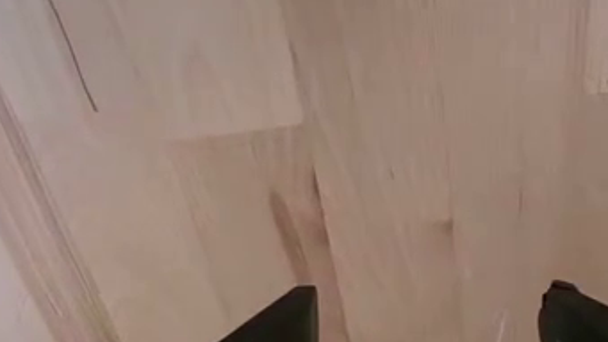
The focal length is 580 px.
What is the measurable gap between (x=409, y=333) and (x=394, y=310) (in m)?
0.015

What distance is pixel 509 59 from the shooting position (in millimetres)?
185

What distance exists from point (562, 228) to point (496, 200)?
0.031 metres

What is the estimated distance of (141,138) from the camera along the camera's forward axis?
205 mm

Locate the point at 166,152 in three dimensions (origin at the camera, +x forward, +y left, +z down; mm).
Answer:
(206, 46, -6)

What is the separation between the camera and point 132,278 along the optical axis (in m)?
0.232

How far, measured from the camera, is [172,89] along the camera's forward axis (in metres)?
0.197

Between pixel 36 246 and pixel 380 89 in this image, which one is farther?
pixel 36 246

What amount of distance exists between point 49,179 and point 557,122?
179 mm

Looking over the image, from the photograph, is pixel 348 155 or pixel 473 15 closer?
pixel 473 15

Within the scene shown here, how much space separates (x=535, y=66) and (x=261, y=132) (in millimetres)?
95

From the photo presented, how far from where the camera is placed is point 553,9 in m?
0.177

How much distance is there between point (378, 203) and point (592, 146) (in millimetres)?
80

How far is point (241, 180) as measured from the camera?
20.9 centimetres

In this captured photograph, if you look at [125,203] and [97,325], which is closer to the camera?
[125,203]

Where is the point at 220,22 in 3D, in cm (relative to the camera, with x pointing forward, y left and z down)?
(18.6, 2.5, -4.5)

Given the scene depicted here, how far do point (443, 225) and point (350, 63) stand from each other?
0.071 metres

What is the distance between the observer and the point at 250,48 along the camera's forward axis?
0.188 m

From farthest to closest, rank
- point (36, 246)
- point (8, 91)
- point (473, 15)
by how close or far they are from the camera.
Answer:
1. point (36, 246)
2. point (8, 91)
3. point (473, 15)

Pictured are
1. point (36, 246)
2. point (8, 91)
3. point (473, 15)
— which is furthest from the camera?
point (36, 246)

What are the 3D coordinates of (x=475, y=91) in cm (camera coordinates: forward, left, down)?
(19.0, -5.8, -2.7)

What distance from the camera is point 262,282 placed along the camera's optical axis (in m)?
0.228

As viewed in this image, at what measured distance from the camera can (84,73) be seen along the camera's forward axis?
0.646 ft
